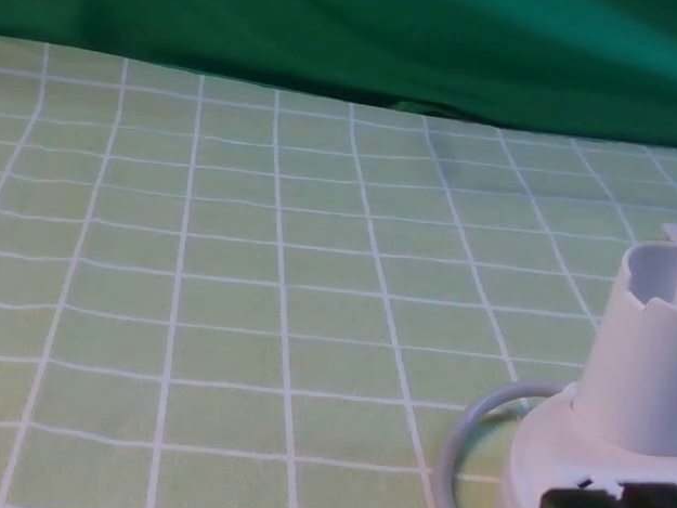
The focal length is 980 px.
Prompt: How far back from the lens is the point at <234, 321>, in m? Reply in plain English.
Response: About 0.423 meters.

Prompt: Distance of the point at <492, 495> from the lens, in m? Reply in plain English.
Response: The camera is 0.353 meters from the point at <492, 495>.

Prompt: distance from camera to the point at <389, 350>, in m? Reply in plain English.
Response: Somewhere near 0.423 meters.

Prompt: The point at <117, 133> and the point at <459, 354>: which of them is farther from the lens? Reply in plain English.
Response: The more distant is the point at <117, 133>.

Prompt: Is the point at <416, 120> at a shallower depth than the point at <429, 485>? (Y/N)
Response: N

